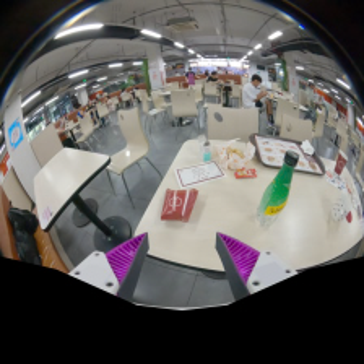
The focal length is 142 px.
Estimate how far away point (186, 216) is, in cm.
36.7
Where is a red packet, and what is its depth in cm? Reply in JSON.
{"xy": [179, 203], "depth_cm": 37.9}
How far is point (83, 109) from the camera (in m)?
3.435
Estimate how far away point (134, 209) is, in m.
1.446
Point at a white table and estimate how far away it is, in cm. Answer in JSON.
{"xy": [212, 228], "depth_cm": 35.2}
